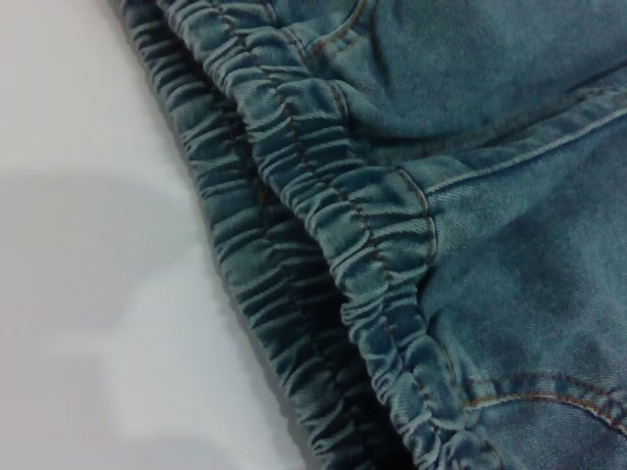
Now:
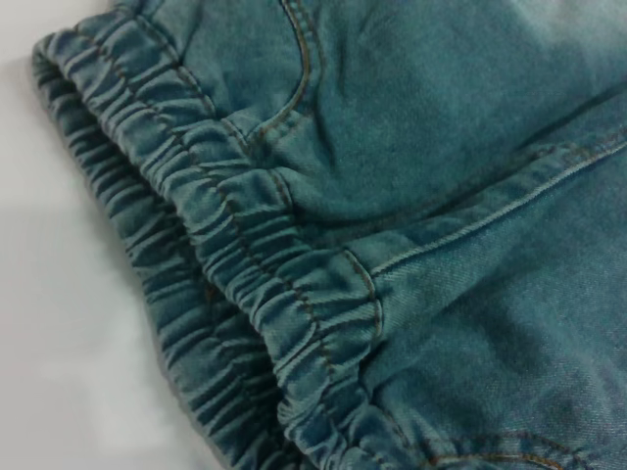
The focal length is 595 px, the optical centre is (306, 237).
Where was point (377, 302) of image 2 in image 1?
[430, 218]
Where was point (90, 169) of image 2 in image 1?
[152, 63]
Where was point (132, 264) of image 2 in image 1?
[189, 158]
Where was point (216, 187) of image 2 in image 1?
[275, 89]
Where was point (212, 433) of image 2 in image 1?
[255, 325]
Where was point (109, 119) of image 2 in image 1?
[176, 13]
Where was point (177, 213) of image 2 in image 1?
[238, 109]
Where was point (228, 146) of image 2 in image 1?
[288, 53]
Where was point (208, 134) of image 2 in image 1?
[269, 39]
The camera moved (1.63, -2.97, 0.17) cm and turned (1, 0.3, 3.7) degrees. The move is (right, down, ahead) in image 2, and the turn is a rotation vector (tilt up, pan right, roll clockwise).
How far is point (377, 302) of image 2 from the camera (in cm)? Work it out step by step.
Match in image 1: (430, 218)
Lens distortion: small
Without the rotation = (430, 218) rotated by (-1, -0.3, -3.7) degrees = (426, 221)
Disparity in y = 221 - 302 = -81 px
Pixels from centre = 221 - 237 = -16 px
Depth = (focal length · move down - pixels from centre · move ahead) / disparity = (595 · (-2.97) - (-16) · 0.17) / (-81) = (-1767.15 - (-2.72)) / (-81) = -1764.43 / (-81) = 21.8 cm
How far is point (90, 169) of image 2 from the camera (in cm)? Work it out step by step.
Match in image 1: (152, 63)
Lens distortion: small
Without the rotation = (152, 63) rotated by (-1, -0.3, -3.7) degrees = (139, 84)
Disparity in y = 84 - 169 = -85 px
Pixels from centre = 84 - 237 = -153 px
Depth = (focal length · move down - pixels from centre · move ahead) / disparity = (595 · (-2.97) - (-153) · 0.17) / (-85) = (-1767.15 - (-26.01)) / (-85) = -1741.14 / (-85) = 20.5 cm
